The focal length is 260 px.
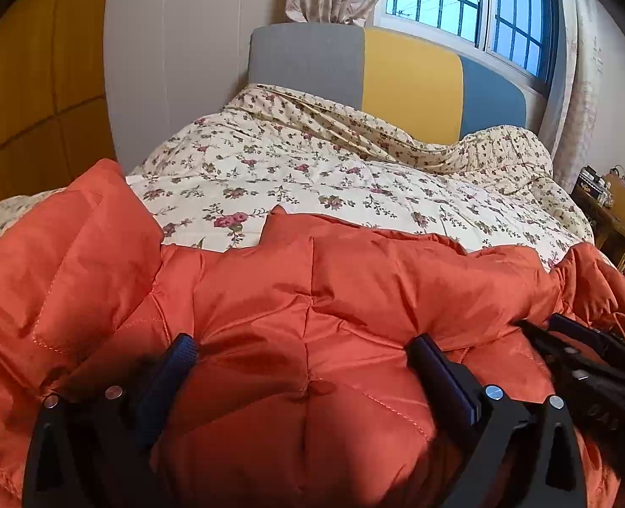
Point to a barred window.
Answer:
[474,12]

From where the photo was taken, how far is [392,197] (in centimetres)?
29.9

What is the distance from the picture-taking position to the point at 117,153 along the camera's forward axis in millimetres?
1191

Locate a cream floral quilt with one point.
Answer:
(326,181)

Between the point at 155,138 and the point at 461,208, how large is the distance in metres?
1.465

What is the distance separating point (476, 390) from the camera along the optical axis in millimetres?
65

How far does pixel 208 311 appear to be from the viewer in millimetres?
106

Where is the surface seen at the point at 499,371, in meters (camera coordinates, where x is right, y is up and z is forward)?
(0.086, -0.052, 0.089)

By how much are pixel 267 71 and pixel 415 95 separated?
49.5cm

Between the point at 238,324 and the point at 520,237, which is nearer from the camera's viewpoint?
the point at 238,324

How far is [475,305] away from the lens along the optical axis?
10.3cm

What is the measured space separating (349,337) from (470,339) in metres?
0.062

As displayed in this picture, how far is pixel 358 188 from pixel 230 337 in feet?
0.837

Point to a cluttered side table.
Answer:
[610, 203]

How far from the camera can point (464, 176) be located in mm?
810

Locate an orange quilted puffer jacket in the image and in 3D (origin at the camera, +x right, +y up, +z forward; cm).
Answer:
[347, 288], at (1.4, -1.3, 10.3)

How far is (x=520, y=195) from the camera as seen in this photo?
74.9 cm

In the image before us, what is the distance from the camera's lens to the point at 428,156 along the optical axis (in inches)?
28.64

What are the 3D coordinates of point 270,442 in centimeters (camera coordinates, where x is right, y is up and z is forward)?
(-1.2, -5.3, 6.0)

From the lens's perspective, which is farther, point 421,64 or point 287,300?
point 421,64

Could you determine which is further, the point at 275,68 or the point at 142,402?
the point at 275,68
